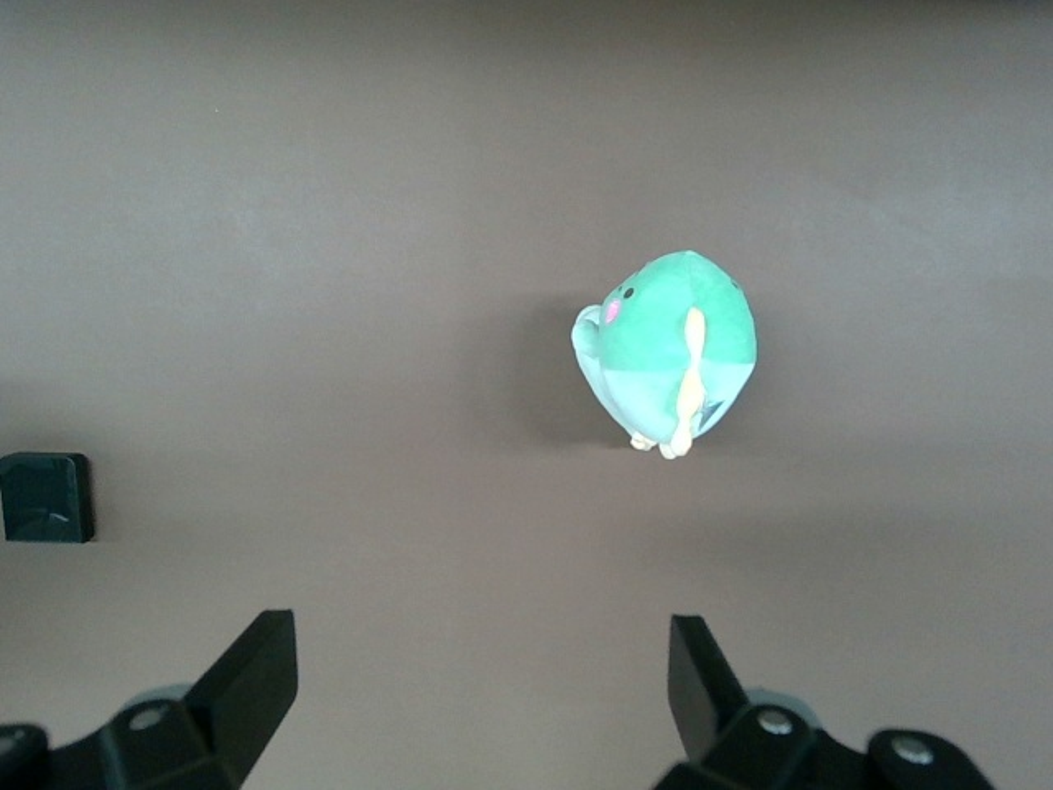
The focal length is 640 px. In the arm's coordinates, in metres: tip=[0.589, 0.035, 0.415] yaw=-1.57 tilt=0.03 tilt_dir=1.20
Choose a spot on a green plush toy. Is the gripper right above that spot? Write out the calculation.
Green plush toy: pixel (667, 349)
Spot straight below the gripper: (527, 415)
Error right in the picture ~ 0.090 m
Error up in the picture ~ 0.063 m
Picture right, in the arm's axes = (cos(yaw), sin(yaw)) = (cos(-1.57), sin(-1.57)) = (0.001, -1.000)
Picture up, in the arm's axes = (-sin(yaw), cos(yaw)) = (1.000, 0.001)
Move = error right * picture right + error up * picture up = 0.090 * (0.001, -1.000) + 0.063 * (1.000, 0.001) = (0.063, -0.090) m
Goal = tip + move = (0.589, 0.035) + (0.063, -0.090) = (0.652, -0.055) m
Distance to move = sqrt(0.063**2 + (-0.090)**2) = 0.110 m
Lined up (within 0.02 m)? 0.110 >= 0.02, so no
